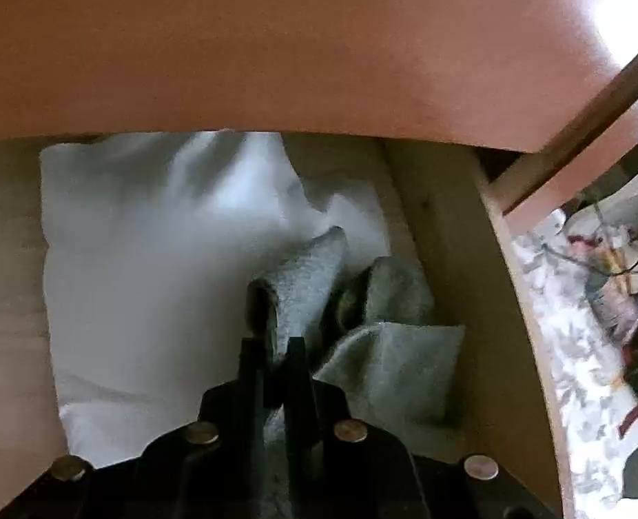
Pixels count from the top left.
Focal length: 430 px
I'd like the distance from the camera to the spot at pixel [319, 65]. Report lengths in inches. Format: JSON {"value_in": 3.8}
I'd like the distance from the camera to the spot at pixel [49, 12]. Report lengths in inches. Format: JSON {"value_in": 2.3}
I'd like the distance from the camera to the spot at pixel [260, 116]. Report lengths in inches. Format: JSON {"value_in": 4.3}
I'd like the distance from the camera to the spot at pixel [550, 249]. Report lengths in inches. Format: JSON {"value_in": 22.0}
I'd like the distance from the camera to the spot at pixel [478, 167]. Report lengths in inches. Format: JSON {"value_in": 8.0}
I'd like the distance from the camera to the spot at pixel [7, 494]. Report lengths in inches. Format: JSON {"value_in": 4.8}
